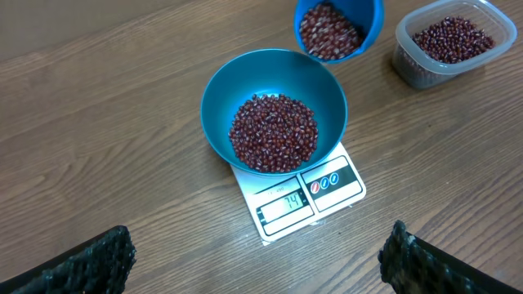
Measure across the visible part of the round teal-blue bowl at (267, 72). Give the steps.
True size ≈ 16.7 cm
Opposite edges: (200, 111), (347, 111)
Size in the image = 347 - 200 = 147 px
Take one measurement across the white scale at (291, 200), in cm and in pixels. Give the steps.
True size ≈ 15.3 cm
Opposite edges: (247, 206), (352, 162)
Size in the image = √((352 - 247)² + (206 - 162)²) = 114 px
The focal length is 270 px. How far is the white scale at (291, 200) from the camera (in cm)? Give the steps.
Depth = focal length × true size / size in the image = 270 × 15.3 / 114 = 36.2 cm
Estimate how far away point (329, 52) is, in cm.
28.7
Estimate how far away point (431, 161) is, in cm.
38.2
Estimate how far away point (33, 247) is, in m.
0.342
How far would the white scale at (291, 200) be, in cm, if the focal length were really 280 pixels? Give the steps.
Depth = focal length × true size / size in the image = 280 × 15.3 / 114 = 37.6 cm
